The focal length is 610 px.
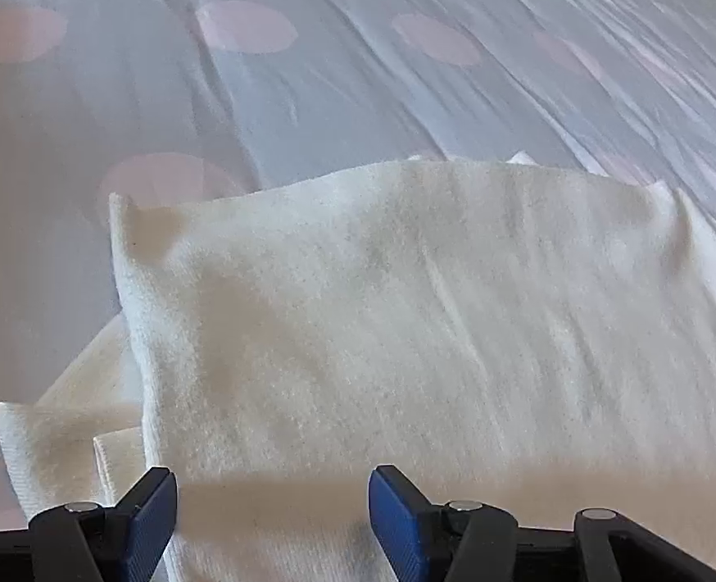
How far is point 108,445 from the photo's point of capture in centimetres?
15.8

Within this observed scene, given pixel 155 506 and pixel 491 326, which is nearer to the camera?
pixel 155 506

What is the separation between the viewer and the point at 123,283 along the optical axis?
0.198 m

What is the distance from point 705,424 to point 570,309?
87 millimetres

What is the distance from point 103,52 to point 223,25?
3.20 inches

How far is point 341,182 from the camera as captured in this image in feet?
0.851

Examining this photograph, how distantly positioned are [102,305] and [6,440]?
0.069 metres

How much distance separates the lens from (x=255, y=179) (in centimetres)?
27.0

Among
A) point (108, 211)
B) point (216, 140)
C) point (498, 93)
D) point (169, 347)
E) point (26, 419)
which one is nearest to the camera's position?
point (26, 419)

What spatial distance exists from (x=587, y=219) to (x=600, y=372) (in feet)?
0.312

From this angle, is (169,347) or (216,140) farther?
(216,140)

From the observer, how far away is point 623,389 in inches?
9.55

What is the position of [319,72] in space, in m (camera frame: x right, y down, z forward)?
(-0.020, -0.129, 0.344)

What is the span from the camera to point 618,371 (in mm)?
247

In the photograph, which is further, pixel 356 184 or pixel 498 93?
pixel 498 93

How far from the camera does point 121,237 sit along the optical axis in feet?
0.701

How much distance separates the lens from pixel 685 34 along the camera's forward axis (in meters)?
0.698

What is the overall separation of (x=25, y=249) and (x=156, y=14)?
0.206 m

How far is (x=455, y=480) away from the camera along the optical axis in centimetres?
19.4

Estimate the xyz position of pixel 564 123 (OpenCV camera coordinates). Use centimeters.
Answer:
(14.8, -11.8, 40.3)

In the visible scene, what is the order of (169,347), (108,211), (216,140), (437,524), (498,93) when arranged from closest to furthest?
(437,524), (169,347), (108,211), (216,140), (498,93)

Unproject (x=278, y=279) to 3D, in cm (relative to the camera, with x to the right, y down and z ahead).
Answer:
(-2.8, -0.4, 22.0)
